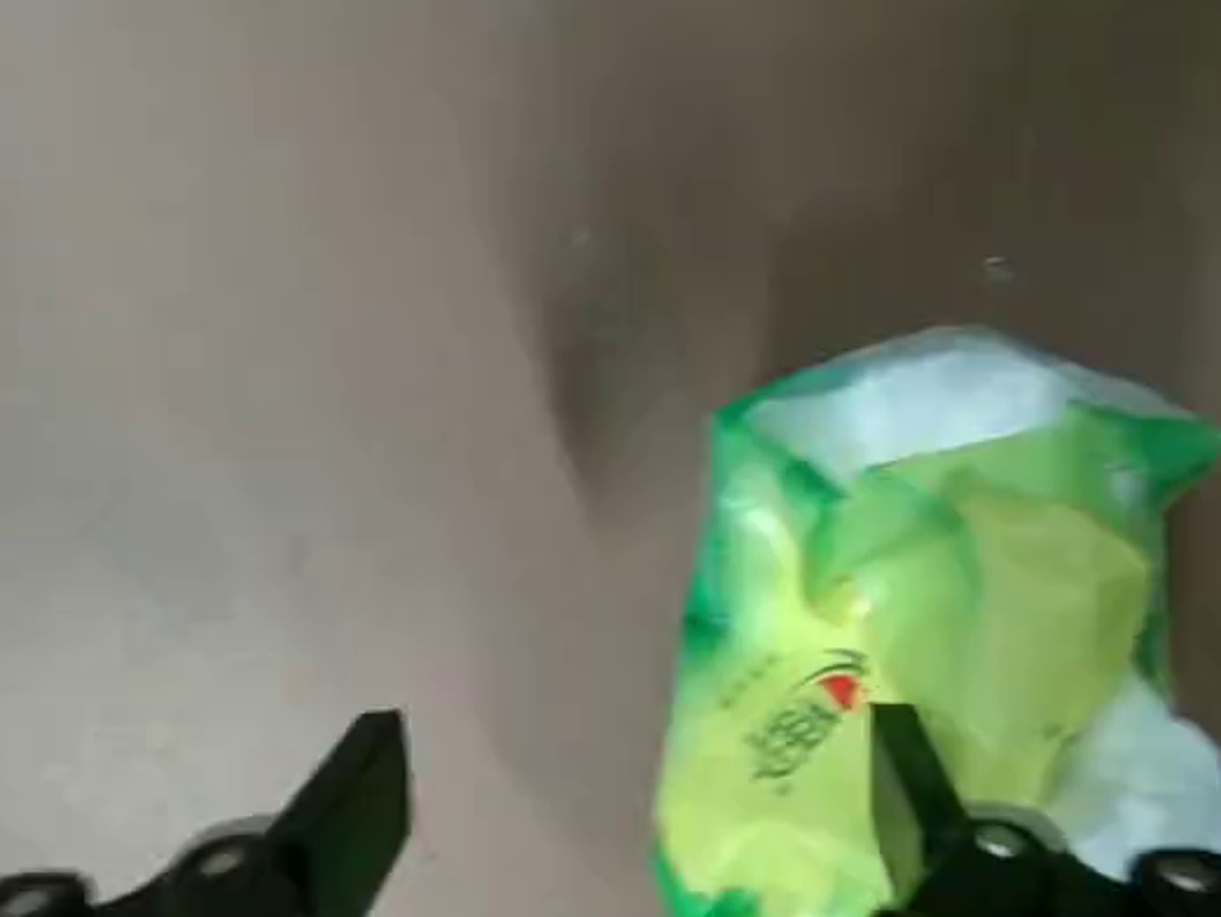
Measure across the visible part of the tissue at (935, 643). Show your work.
Physical size ~ 9.0 cm
Edge pixels: (676, 658), (1169, 630)
Size in pixels = sqrt((1169 - 676)**2 + (658 - 630)**2) = 494 px
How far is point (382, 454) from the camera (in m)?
0.20
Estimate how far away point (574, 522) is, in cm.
20.5
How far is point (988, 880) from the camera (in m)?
0.09
